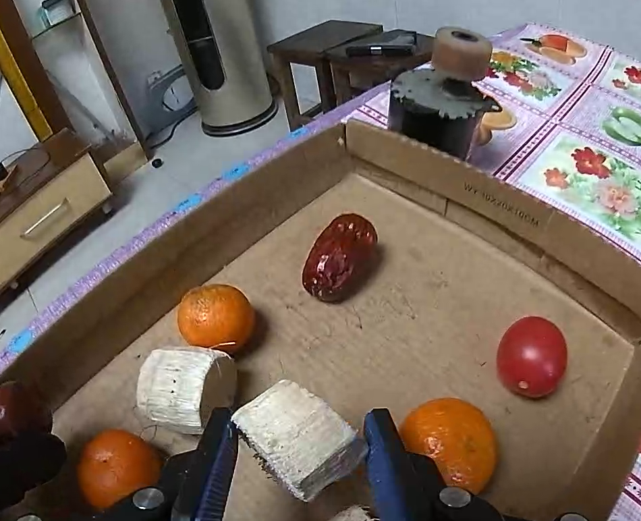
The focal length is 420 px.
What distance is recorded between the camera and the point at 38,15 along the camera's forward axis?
1207mm

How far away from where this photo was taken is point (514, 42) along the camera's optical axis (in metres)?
0.414

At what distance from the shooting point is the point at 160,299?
19.6 centimetres

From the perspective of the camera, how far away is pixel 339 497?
132 mm

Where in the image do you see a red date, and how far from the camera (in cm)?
(341, 267), 18.1 cm

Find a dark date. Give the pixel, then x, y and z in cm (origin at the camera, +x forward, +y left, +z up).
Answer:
(7, 409), at (10.7, 10.9, -4.8)

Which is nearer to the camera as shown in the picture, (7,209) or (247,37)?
(7,209)

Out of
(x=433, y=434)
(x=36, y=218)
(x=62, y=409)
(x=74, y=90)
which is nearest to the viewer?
(x=433, y=434)

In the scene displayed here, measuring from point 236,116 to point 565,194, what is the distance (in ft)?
5.904

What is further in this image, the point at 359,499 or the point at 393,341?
the point at 393,341

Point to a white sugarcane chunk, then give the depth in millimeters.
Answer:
(297, 436), 97 millimeters

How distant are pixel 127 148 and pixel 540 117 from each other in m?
1.879

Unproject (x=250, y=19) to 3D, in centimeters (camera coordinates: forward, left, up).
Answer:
(161.0, 29.0, 108.5)

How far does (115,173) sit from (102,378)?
72.39 inches

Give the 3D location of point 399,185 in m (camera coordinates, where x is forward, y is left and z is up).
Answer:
(0.235, -0.046, 0.043)

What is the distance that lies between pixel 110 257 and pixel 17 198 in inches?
57.33

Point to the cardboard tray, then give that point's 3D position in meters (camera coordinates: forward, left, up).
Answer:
[503,216], at (0.190, -0.090, 0.023)

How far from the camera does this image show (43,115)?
1.446m

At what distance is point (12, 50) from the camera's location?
3.877 feet

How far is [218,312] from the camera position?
16.1cm

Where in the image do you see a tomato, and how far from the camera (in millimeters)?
[532,356], 138 millimeters

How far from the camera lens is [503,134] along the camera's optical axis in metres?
0.288
